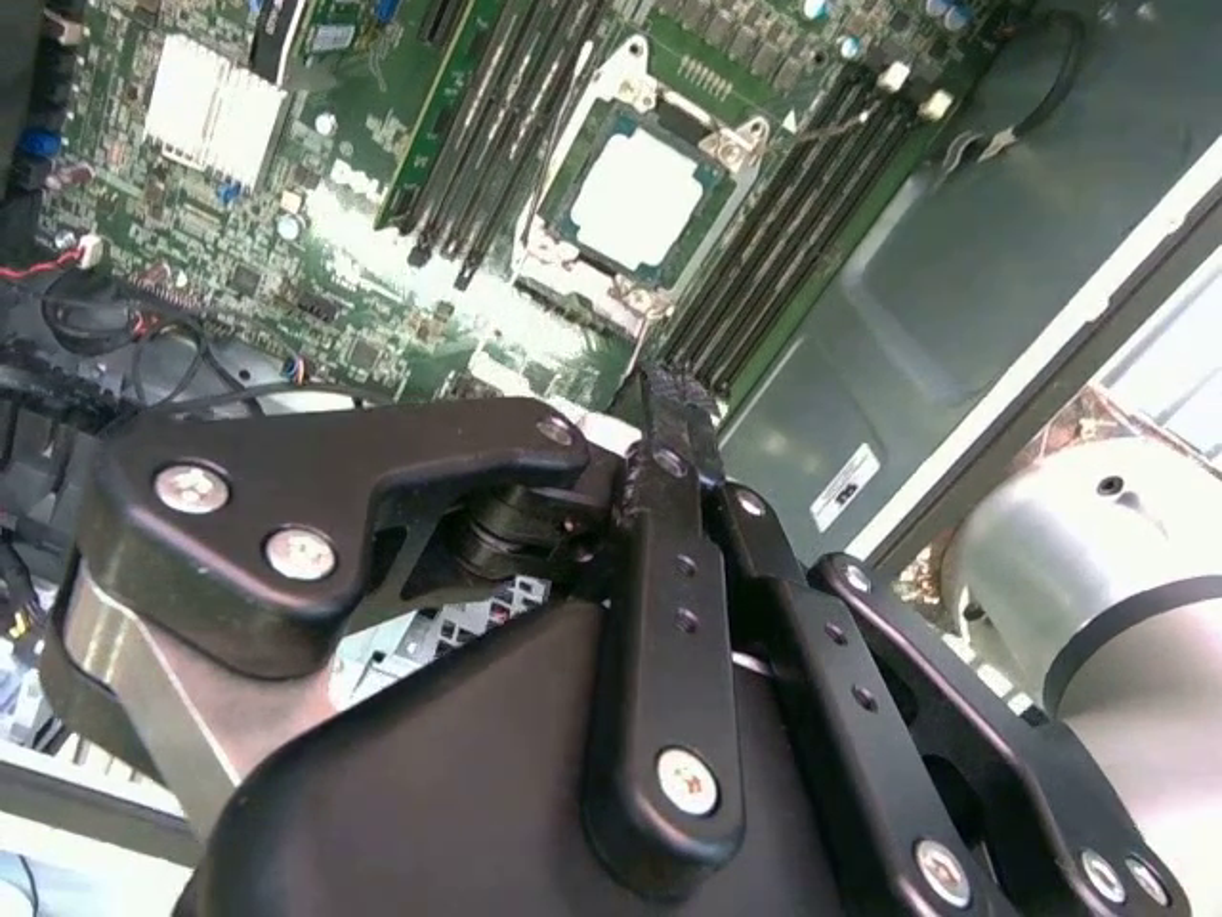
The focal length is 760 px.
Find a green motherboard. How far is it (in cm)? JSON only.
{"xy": [426, 199], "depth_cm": 30.7}
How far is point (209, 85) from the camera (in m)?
0.282
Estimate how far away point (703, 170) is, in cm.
30.0
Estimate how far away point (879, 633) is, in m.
0.108
